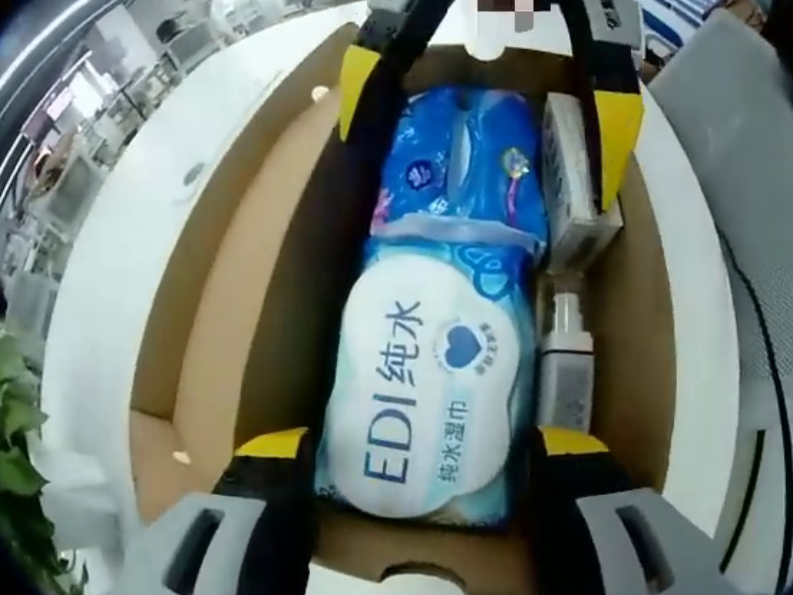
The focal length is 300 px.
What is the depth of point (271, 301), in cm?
11.0
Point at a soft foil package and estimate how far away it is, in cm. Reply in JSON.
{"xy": [432, 396], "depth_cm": 11.1}
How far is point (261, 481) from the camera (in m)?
0.063
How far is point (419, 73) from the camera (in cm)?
18.2
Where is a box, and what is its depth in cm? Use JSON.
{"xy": [581, 232], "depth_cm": 13.3}
